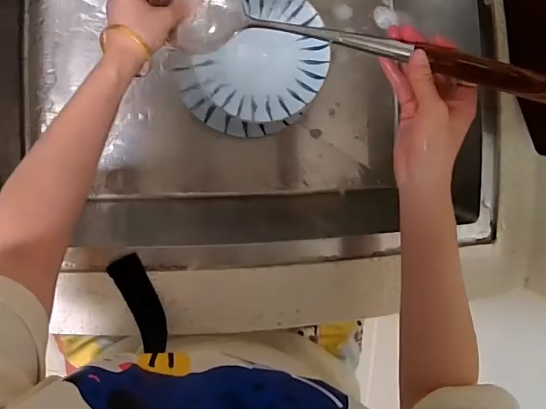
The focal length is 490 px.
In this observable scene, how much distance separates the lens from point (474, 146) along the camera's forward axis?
20.24 inches

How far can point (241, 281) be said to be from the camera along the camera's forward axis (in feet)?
1.537

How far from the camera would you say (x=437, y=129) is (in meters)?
0.363

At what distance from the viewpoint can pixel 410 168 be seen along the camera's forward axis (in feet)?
1.260

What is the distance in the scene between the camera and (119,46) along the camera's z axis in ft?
1.293

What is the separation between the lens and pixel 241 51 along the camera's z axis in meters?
0.594

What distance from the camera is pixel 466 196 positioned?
52.1 centimetres

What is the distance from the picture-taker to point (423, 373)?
40.5cm
